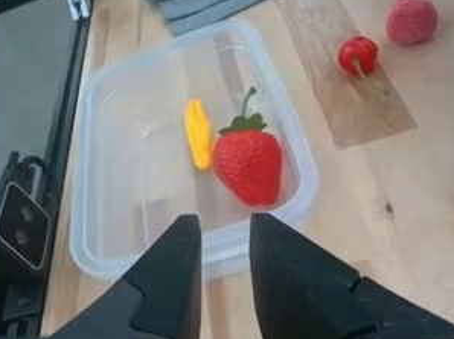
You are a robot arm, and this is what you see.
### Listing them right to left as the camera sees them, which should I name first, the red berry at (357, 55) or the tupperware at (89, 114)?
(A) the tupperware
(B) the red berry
(B)

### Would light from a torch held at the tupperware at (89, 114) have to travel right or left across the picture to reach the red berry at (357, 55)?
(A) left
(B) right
(B)

